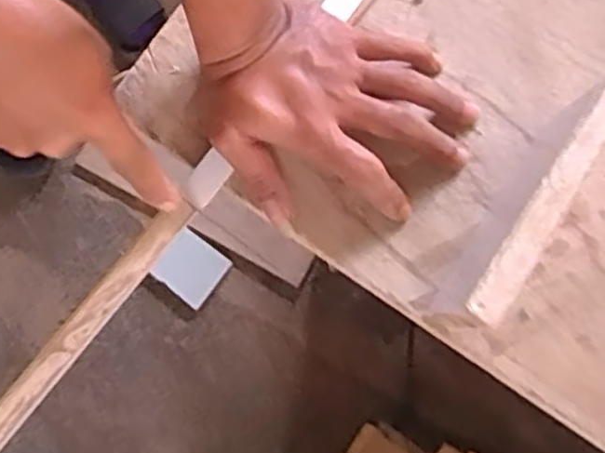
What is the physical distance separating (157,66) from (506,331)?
10.81 inches

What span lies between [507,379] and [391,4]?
0.25 m

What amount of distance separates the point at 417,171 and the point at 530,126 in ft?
0.26

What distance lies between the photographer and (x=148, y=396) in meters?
1.13

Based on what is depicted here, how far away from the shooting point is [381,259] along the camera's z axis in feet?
1.53

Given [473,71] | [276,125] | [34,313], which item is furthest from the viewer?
[34,313]

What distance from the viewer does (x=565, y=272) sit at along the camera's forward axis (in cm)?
47.1

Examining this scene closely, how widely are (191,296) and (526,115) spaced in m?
0.76

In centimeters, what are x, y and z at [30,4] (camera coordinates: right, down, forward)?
(-14.1, -11.5, 35.4)

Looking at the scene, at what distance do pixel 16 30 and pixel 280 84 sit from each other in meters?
0.16

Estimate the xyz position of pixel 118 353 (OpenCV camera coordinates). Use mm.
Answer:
(-288, 197, 1139)

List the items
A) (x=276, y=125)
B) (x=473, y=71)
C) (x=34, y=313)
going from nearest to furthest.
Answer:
1. (x=276, y=125)
2. (x=473, y=71)
3. (x=34, y=313)

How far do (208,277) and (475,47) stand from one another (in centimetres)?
74.5

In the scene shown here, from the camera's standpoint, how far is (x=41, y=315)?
1132 millimetres

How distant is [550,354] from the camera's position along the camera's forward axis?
0.46 m

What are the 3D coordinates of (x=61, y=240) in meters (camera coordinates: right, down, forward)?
(-0.390, 0.024, 1.150)

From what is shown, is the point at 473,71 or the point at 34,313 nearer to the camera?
the point at 473,71

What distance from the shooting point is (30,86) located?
359mm

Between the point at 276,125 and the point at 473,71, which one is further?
the point at 473,71

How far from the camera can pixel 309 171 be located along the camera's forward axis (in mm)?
471

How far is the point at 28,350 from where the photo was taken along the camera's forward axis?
1123 mm

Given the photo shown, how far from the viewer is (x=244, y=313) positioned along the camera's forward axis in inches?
45.62

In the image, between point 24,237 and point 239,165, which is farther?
point 24,237
